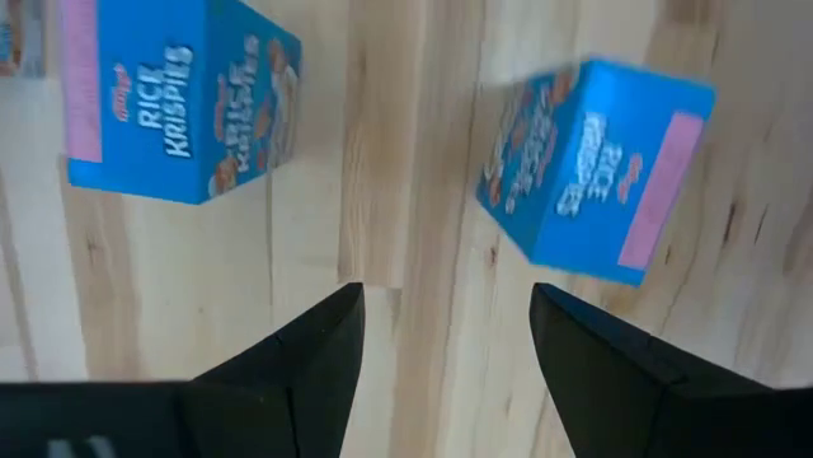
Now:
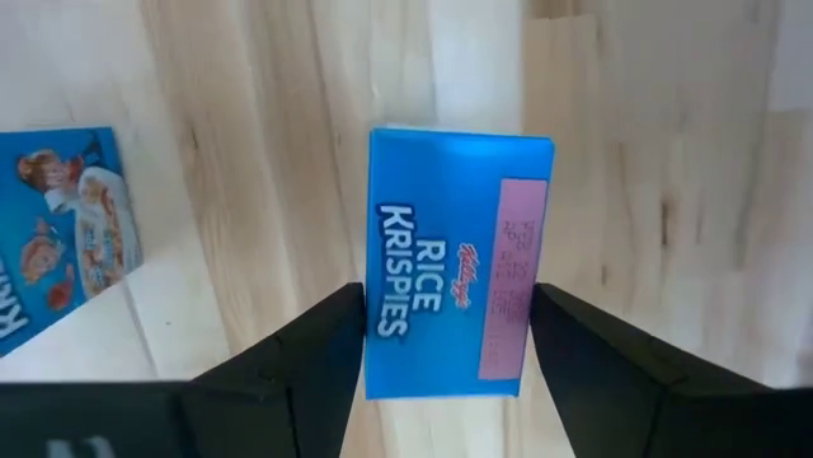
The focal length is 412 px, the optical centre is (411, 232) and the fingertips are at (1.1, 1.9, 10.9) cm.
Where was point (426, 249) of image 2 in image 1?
[608, 154]
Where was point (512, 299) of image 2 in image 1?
[657, 205]
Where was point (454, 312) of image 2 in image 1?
[614, 205]
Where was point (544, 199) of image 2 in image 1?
[698, 135]
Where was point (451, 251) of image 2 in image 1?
[625, 159]
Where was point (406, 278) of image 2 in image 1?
[588, 174]
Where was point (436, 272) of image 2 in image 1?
[610, 173]
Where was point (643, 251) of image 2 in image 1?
[705, 241]
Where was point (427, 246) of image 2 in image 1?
[610, 152]
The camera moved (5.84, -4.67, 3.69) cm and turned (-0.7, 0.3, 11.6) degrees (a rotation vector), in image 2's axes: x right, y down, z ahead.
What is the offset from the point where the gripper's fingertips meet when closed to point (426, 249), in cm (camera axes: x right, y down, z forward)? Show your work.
Match in image 1: (608, 154)
Lens distortion: small
Without the rotation = (608, 154) rotated by (0.7, -0.3, -11.6) degrees = (586, 111)
Disparity in x = 586 − 426 = 160 px
Pixels from centre = 586 − 411 = 175 px
Depth = (focal length × move right − pixels from centre × move ahead) ÷ disparity = (412 × 5.84 − 175 × 3.69) ÷ 160 = (2406.08 − 645.75) ÷ 160 = 1760.33 ÷ 160 = 11.0 cm
Right of the camera = (x − centre x) × depth ÷ focal length = (426 − 411) × 11.0 ÷ 412 = 0.4 cm
Down from the camera = (y − centre y) × depth ÷ focal length = (249 − 232) × 11.0 ÷ 412 = 0.5 cm
From the fingertips = (right, down, depth) − fingertips = (0.4, 0.5, 11.0) − (1.1, 1.9, 10.9) = (-0.7, -1.4, 0.1) cm
Between the fingers? maybe
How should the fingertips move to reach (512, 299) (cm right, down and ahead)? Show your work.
Match in image 1: (657, 205)
Lens distortion: small
Without the rotation = (657, 205) rotated by (0.7, -0.3, -11.6) degrees = (644, 151)
Disparity in y = 151 − 299 = -148 px
Pixels from centre = 151 − 232 = -81 px
Depth = (focal length × move down − pixels from centre × move ahead) ÷ disparity = (412 × (-4.67) − (-81) × 3.69) ÷ (-148) = (-1924.04 − (-298.89)) ÷ (-148) = -1625.15 ÷ (-148) = 11.0 cm
Right of the camera = (x − centre x) × depth ÷ focal length = (512 − 411) × 11.0 ÷ 412 = 2.7 cm
Down from the camera = (y − centre y) × depth ÷ focal length = (299 − 232) × 11.0 ÷ 412 = 1.8 cm
From the fingertips = (right, down, depth) − fingertips = (2.7, 1.8, 11.0) − (1.1, 1.9, 10.9) = (1.6, -0.1, 0.1) cm
Between the fingers? yes
